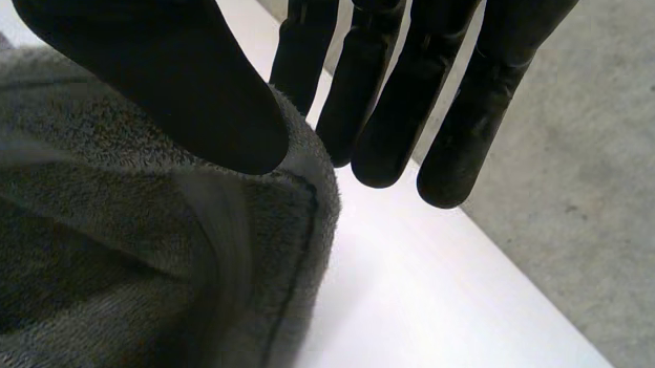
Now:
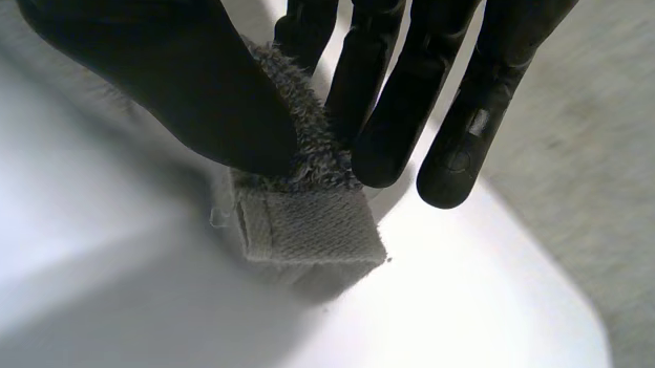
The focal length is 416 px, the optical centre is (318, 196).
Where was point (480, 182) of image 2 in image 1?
[492, 246]
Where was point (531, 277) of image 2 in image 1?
[555, 358]
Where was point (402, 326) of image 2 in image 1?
out of view
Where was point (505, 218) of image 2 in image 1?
[523, 287]
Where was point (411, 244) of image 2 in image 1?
[420, 349]
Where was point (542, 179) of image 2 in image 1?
[560, 245]
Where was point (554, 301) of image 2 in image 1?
out of view
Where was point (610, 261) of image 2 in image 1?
[641, 333]
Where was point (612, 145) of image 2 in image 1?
[633, 210]
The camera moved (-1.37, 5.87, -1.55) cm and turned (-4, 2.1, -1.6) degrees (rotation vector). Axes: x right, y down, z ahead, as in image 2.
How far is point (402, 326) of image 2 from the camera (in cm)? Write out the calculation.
In image 1: out of view, so can't triangulate
Depth by eye ≈ 27.4 cm
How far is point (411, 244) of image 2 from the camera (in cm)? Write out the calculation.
In image 1: (420, 349)
Lens distortion: small
Corrected for the turn = (420, 349) rotated by (4, -2.1, 1.6) degrees = (398, 318)
Shift in y = 318 - 244 = 74 px
Pixels from centre = 318 - 196 = 122 px
Depth = (focal length × move down - pixels from centre × move ahead) / shift = (416 × 5.87 - 122 × (-1.55)) / 74 = (2441.92 - (-189.1)) / 74 = 2631.02 / 74 = 35.6 cm
